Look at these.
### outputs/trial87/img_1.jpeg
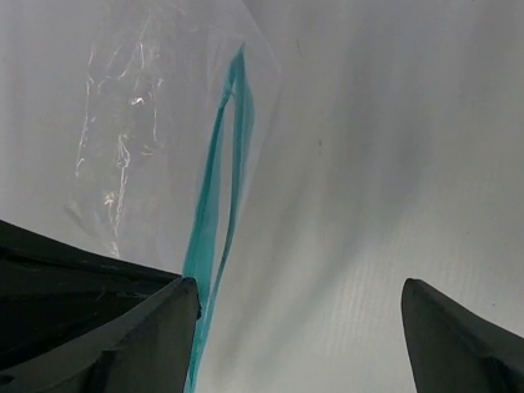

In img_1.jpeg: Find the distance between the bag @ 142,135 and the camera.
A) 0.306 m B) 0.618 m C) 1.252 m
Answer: A) 0.306 m
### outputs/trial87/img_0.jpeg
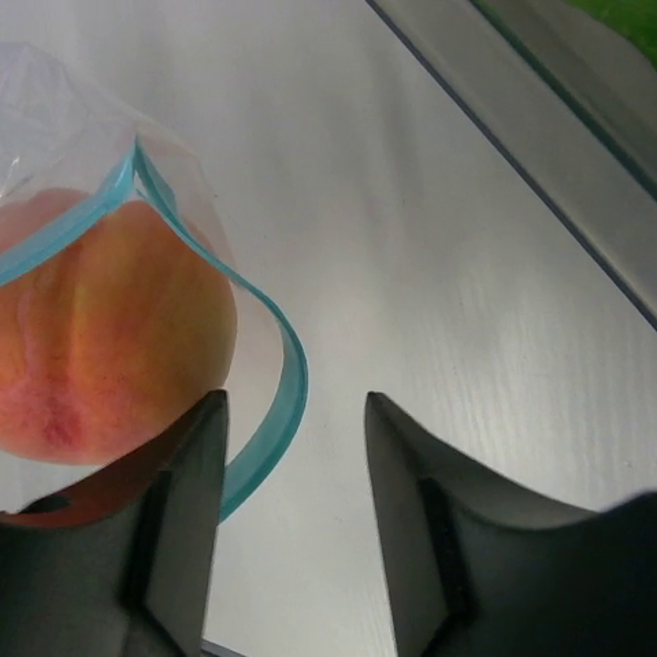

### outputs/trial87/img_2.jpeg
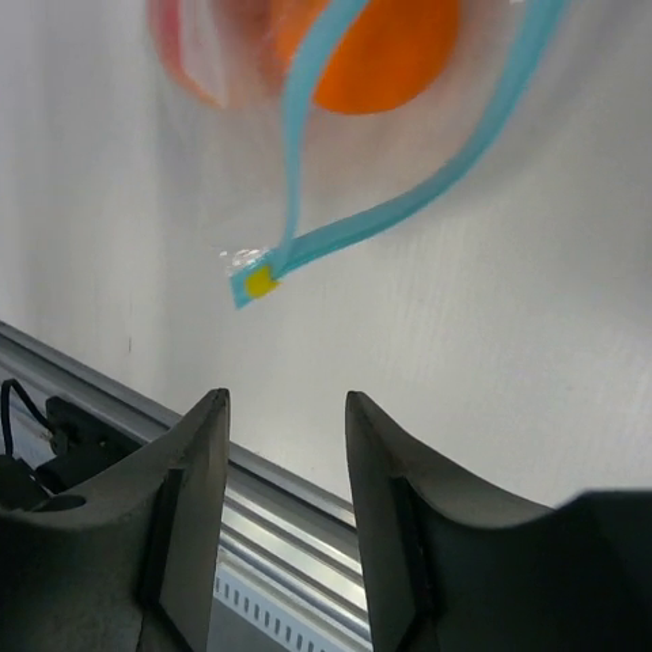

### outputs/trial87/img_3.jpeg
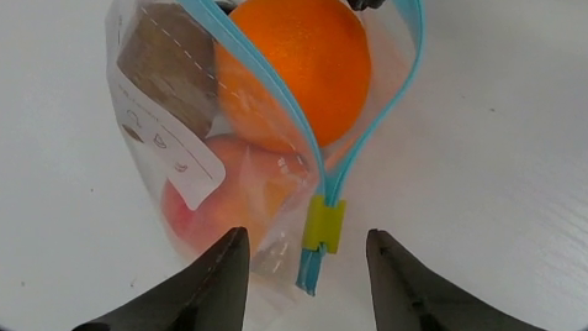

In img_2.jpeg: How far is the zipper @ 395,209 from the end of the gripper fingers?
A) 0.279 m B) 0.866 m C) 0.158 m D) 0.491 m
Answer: C) 0.158 m
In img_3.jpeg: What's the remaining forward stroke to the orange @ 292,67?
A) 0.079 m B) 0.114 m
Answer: A) 0.079 m
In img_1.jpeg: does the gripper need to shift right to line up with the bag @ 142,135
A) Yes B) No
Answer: B) No
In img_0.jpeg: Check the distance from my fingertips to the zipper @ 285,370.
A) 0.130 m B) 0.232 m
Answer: A) 0.130 m
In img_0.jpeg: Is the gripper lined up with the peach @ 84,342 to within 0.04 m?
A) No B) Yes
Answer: A) No
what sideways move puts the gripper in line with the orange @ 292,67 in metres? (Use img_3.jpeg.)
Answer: Left by 0.009 m
